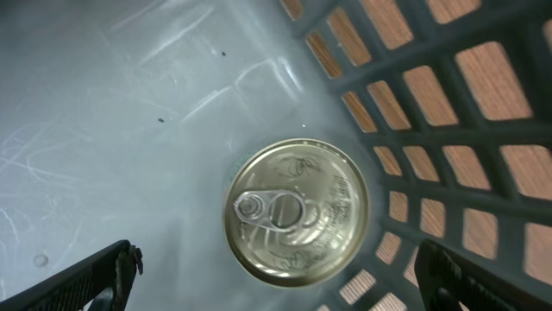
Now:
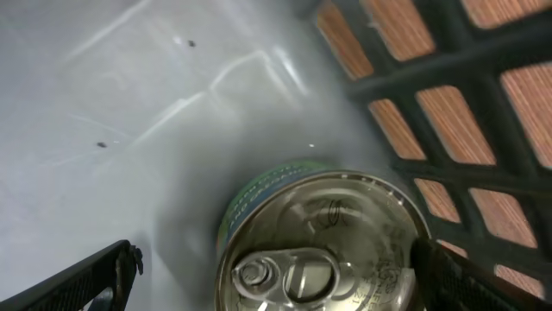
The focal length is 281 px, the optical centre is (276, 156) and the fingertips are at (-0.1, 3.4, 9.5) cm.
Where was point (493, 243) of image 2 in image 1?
[419, 184]
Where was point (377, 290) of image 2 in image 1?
[333, 221]
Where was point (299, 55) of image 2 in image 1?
[296, 63]
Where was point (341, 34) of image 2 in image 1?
[323, 49]
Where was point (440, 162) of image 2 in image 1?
[384, 132]
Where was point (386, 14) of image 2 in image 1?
[346, 39]
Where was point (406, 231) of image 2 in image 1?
[350, 181]
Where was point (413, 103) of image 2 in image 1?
[366, 92]
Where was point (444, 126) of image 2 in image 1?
[383, 106]
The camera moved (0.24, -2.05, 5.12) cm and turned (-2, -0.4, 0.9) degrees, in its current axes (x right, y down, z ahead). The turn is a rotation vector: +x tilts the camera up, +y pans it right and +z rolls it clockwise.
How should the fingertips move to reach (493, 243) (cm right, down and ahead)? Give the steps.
Match in image 1: (419, 184)
Lens distortion: small
With the camera's turn undone = (419, 184) rotated by (2, 0.4, -0.9) degrees = (421, 172)
Disparity in x = 421 - 493 = -72 px
Pixels from centre = 421 - 276 = 145 px
Depth = (focal length · move right - pixels from centre · move ahead) / disparity = (281 · 0.24 - 145 · 5.12) / (-72) = (67.44 - 742.4) / (-72) = -674.96 / (-72) = 9.4 cm
Right of the camera ≈ 7.4 cm
Down from the camera ≈ 2.9 cm
Offset = (right, down, depth) - fingertips = (7.4, 2.9, 9.4) - (-0.1, 3.4, 9.5) = (7.5, -0.5, -0.1) cm
Would the fingertips close on that exact spot? no
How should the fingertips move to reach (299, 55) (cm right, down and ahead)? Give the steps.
Match in image 1: (296, 63)
Lens distortion: small
With the camera's turn undone = (296, 63) rotated by (2, 0.4, -0.9) degrees = (297, 52)
Disparity in y = 52 - 55 = -3 px, too small to triangulate
Estimated depth ≈ 11.5 cm
Right of the camera = (x - centre x) · depth / focal length = (299 - 276) · 11.5 / 281 = 0.9 cm
Down from the camera = (y - centre y) · depth / focal length = (55 - 156) · 11.5 / 281 = -4.1 cm
Offset = (right, down, depth) - fingertips = (0.9, -4.1, 11.5) - (-0.1, 3.4, 9.5) = (1.0, -7.5, 2.0) cm
Would the fingertips close on that exact spot? no
